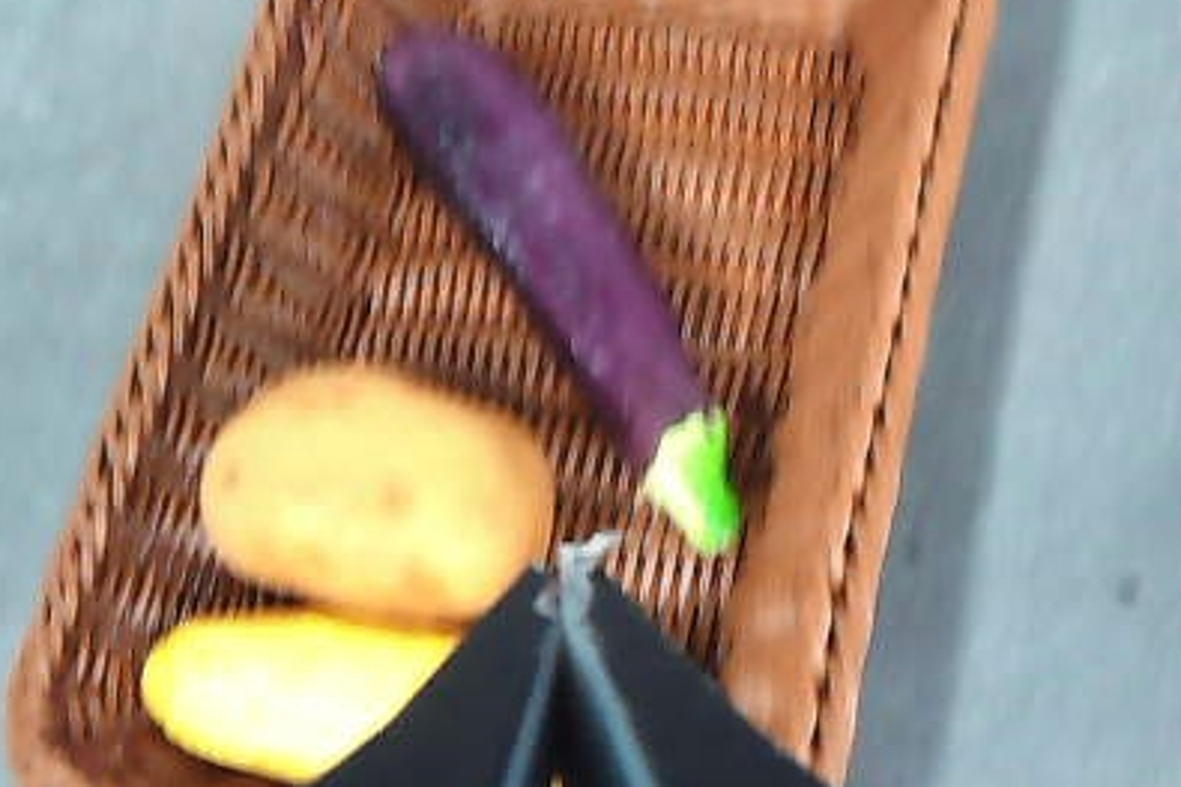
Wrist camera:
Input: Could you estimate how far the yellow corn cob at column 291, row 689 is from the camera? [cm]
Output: I'd say 31.2 cm.
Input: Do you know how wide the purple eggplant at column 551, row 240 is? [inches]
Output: My estimate is 1.3 in.
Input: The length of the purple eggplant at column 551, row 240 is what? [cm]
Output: I make the purple eggplant at column 551, row 240 about 15.8 cm.
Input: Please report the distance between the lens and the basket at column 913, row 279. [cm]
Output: It's about 31.2 cm away.
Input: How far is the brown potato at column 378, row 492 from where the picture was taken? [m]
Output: It's 0.311 m away.
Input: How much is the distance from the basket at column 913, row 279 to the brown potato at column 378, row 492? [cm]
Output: 13.3 cm or so.
